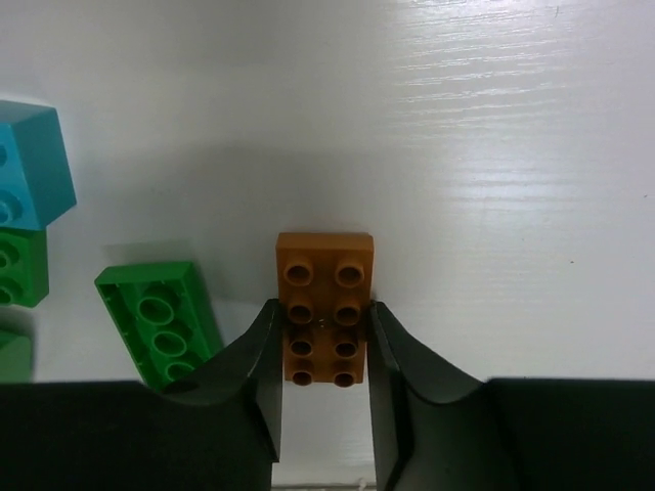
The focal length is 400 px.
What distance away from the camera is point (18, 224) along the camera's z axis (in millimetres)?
115

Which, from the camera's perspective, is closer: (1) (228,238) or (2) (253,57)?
(2) (253,57)

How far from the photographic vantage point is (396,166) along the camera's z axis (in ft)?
0.404

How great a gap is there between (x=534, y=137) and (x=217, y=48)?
93 mm

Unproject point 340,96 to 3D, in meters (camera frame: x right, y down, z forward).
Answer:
(0.002, -0.043, 0.113)

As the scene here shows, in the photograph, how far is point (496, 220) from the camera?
0.132 meters

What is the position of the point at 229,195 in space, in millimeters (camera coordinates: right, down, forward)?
(-34, -18, 129)

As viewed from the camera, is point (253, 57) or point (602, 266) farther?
point (602, 266)

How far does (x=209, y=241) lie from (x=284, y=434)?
7.0cm

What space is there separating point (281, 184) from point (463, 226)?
6.1 cm

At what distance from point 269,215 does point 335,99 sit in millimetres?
43

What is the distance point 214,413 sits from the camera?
0.141ft

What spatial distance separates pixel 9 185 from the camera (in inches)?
4.32

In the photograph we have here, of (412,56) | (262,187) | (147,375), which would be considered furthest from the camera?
(147,375)

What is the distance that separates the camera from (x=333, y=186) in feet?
0.417

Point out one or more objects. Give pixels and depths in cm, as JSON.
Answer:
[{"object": "dark green brick", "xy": [159, 317], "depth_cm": 14.4}, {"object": "orange-brown lego", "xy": [322, 293], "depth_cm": 13.4}]

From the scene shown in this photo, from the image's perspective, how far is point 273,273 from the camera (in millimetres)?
145

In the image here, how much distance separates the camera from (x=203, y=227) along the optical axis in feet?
0.446
